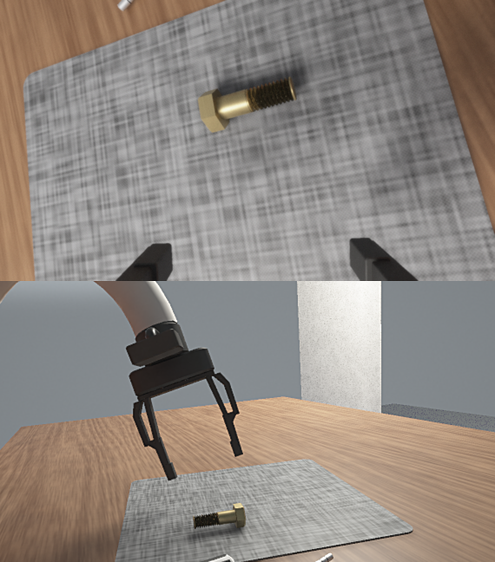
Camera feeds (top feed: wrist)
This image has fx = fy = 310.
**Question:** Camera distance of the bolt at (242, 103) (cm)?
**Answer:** 19.7 cm.

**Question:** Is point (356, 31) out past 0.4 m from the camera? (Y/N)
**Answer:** N.

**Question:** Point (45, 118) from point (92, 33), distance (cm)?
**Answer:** 8.4 cm.

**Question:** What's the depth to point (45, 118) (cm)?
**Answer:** 27.2 cm.

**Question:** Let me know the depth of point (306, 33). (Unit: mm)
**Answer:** 210 mm.

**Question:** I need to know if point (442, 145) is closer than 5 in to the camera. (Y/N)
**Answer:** N.

